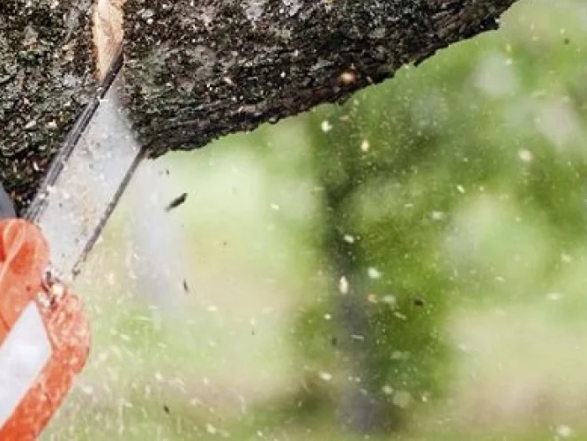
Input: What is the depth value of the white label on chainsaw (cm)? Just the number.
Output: 105.0
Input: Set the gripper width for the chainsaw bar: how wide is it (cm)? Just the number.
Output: 5.7
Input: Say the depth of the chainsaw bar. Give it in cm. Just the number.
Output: 131.1
